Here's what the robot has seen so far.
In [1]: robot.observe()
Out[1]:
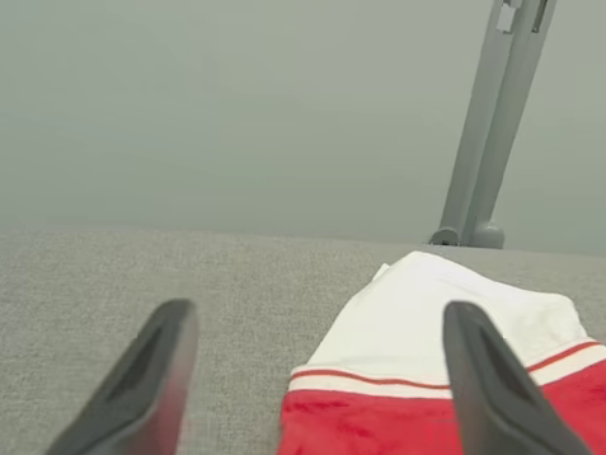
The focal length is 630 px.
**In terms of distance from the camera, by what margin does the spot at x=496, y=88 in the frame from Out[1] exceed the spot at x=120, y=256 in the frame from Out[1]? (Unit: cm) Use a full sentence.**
The depth gap between the spot at x=120, y=256 in the frame from Out[1] and the farther spot at x=496, y=88 in the frame from Out[1] is 31.8 cm.

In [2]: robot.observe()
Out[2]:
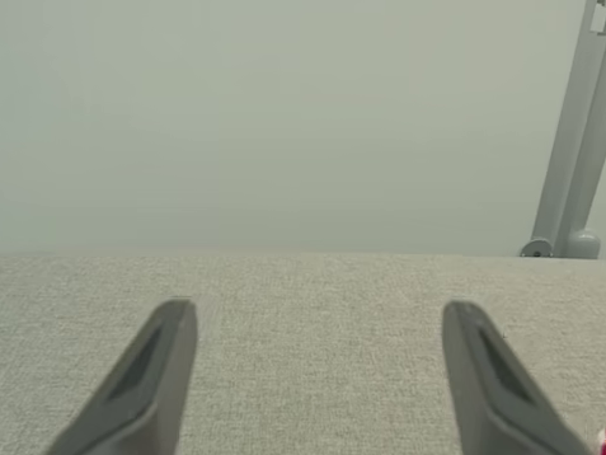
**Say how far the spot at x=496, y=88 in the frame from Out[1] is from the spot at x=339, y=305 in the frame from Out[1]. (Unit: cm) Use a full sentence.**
Between the spot at x=496, y=88 in the frame from Out[1] and the spot at x=339, y=305 in the frame from Out[1], the distance is 44.4 cm.

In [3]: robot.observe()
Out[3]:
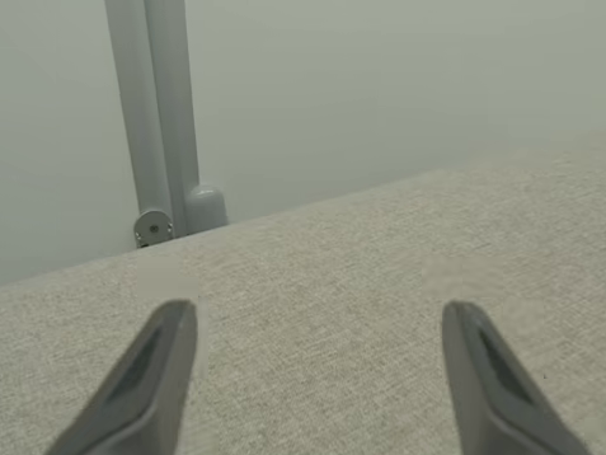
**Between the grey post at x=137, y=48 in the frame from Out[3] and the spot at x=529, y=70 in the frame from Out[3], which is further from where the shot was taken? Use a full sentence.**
Of the spot at x=529, y=70 in the frame from Out[3] and the grey post at x=137, y=48 in the frame from Out[3], the one farther from the camera is the spot at x=529, y=70 in the frame from Out[3].

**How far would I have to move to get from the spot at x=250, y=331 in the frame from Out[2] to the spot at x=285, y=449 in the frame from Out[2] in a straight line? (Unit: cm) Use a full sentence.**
The Euclidean distance from the spot at x=250, y=331 in the frame from Out[2] to the spot at x=285, y=449 in the frame from Out[2] measures 8.6 cm.

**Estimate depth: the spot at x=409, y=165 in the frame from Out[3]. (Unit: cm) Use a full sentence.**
The distance between the lens and the spot at x=409, y=165 in the frame from Out[3] is 75.3 cm.

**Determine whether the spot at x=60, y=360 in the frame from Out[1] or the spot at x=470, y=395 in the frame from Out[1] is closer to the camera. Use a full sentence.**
Looking at the spot at x=60, y=360 in the frame from Out[1] and the spot at x=470, y=395 in the frame from Out[1], what sits nearer the lens is the spot at x=470, y=395 in the frame from Out[1].

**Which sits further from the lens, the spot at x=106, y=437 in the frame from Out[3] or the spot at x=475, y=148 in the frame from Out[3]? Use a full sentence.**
Between the spot at x=475, y=148 in the frame from Out[3] and the spot at x=106, y=437 in the frame from Out[3], the object deeper in the scene is the spot at x=475, y=148 in the frame from Out[3].

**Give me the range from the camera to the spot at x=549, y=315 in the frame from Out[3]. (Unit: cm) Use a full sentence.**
The range from the camera to the spot at x=549, y=315 in the frame from Out[3] is 22.5 cm.

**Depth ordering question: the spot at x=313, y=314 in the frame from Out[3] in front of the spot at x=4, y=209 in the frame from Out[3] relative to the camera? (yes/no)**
Yes.

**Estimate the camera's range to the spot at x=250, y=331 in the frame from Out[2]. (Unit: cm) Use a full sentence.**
The spot at x=250, y=331 in the frame from Out[2] is at a depth of 32.2 cm.

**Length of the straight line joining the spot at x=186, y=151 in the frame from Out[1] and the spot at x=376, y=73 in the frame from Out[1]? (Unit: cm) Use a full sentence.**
distance from the spot at x=186, y=151 in the frame from Out[1] to the spot at x=376, y=73 in the frame from Out[1] is roughly 22.3 cm

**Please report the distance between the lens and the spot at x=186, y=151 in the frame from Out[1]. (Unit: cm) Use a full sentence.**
The spot at x=186, y=151 in the frame from Out[1] lies at roughly 69.7 cm from the camera.

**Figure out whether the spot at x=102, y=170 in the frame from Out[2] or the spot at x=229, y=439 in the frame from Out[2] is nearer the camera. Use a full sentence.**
From the camera's viewpoint, the closer of the spot at x=229, y=439 in the frame from Out[2] and the spot at x=102, y=170 in the frame from Out[2] is the spot at x=229, y=439 in the frame from Out[2].

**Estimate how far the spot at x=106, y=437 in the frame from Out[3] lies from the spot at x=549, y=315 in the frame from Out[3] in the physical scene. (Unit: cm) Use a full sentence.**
distance from the spot at x=549, y=315 in the frame from Out[3] to the spot at x=106, y=437 in the frame from Out[3] is roughly 19.0 cm

